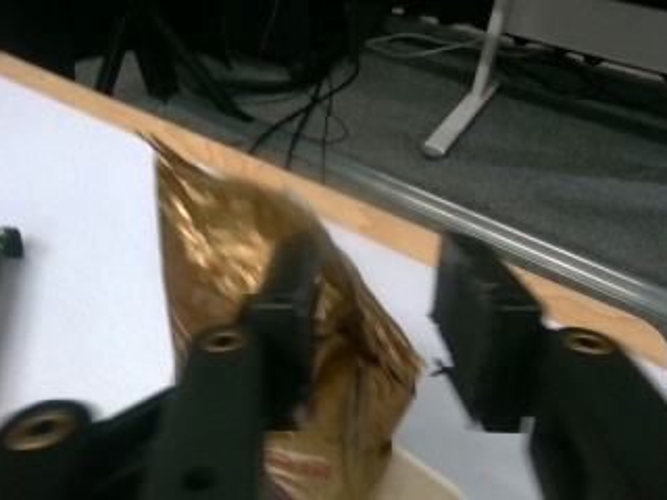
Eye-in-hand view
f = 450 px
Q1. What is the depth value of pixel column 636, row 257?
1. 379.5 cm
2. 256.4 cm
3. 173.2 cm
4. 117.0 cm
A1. 4.

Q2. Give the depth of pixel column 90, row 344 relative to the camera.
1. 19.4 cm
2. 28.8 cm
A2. 2.

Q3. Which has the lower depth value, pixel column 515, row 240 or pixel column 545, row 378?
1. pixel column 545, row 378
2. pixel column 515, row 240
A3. 1.

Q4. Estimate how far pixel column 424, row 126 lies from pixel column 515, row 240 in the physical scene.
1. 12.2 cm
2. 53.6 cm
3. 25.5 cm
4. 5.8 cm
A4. 2.

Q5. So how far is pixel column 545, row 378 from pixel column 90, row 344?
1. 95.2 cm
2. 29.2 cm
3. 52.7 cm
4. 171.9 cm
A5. 2.

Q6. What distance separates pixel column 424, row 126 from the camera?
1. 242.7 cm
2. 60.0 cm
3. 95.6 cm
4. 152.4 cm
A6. 4.

